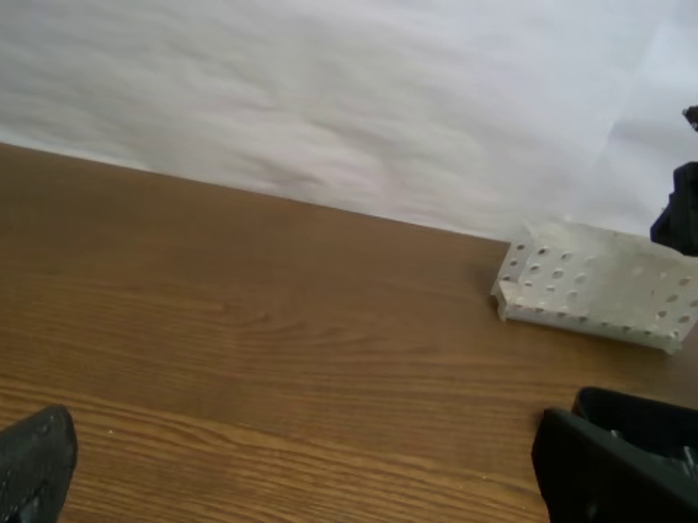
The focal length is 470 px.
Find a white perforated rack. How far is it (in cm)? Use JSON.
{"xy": [591, 281], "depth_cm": 45.1}
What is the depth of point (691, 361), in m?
0.462
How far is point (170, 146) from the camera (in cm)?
61.5
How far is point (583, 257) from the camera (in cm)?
44.2
